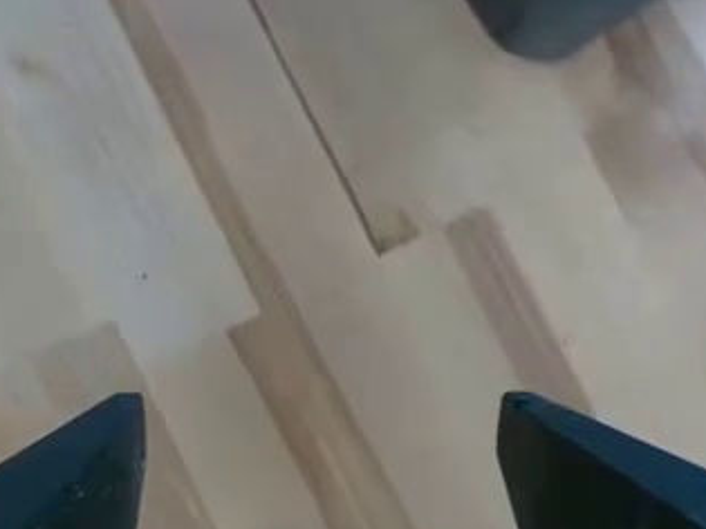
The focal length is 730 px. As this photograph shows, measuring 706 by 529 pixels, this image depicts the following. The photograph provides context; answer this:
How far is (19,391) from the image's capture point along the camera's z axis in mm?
219

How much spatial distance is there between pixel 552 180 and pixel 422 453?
0.108 metres

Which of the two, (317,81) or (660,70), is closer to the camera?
(317,81)

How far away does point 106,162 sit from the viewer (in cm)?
23.7

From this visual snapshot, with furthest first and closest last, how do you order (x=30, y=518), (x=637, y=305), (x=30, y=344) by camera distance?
(x=637, y=305), (x=30, y=344), (x=30, y=518)

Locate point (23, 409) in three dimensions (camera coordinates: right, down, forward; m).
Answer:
(-0.104, 0.045, 0.218)

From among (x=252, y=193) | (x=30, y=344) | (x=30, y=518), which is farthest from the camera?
(x=252, y=193)

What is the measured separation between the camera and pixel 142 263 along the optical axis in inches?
9.23

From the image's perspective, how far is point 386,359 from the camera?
0.813ft

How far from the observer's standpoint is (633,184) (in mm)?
279

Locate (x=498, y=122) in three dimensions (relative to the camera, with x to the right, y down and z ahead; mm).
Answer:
(51, -50, 271)

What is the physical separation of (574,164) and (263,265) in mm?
119

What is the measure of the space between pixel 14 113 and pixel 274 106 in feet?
0.284

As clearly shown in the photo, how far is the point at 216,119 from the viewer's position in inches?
9.76

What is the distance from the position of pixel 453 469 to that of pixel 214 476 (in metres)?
0.080

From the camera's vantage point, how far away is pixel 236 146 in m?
0.248

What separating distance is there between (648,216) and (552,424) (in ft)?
0.658

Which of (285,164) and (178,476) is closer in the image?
(178,476)

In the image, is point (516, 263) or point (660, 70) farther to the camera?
point (660, 70)

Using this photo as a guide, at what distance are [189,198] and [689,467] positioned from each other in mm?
187

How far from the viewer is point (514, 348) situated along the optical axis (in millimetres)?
259

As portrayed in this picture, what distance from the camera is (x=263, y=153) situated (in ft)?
0.819

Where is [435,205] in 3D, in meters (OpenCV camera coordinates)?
(0.028, -0.020, 0.261)
